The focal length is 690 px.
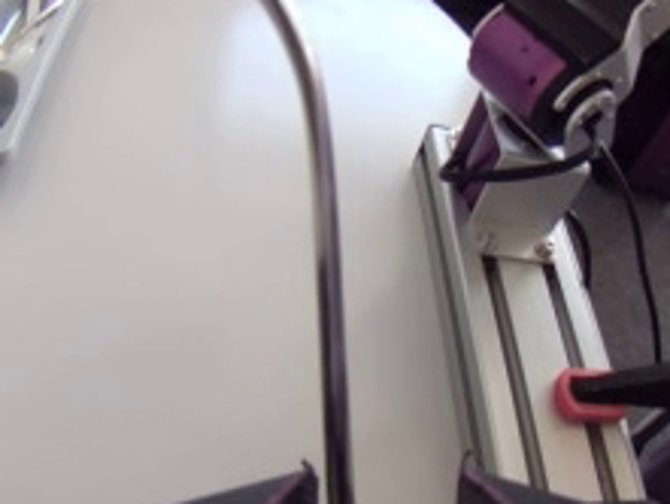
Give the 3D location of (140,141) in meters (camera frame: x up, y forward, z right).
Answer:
(0.076, 0.454, -0.133)

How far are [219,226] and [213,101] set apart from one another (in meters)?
0.125

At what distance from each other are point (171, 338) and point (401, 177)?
0.693ft

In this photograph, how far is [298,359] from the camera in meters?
0.367

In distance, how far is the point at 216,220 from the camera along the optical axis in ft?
1.381

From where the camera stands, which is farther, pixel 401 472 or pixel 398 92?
pixel 398 92

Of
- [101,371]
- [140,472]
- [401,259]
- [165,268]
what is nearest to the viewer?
[140,472]

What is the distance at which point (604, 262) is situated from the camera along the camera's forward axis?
158.2 cm

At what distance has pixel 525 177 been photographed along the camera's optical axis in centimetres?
36.4

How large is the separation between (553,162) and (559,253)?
2.84 inches

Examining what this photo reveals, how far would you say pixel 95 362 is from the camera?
1.108 ft

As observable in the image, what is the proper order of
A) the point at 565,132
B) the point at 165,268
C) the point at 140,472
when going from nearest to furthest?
1. the point at 140,472
2. the point at 565,132
3. the point at 165,268

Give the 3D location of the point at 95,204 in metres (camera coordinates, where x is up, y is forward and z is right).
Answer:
(0.030, 0.408, -0.148)

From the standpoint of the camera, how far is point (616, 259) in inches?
62.91

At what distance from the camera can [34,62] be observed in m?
0.436

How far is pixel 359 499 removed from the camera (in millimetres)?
321

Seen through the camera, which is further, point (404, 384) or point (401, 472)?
point (404, 384)

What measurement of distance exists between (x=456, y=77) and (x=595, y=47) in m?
0.274

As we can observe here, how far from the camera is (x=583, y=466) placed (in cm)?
31.5

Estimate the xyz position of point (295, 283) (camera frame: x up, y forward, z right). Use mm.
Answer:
(-18, 402, -23)

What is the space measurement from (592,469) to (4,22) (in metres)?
0.531

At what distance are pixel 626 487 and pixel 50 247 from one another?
1.128 feet

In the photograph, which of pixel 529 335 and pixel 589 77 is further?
pixel 529 335
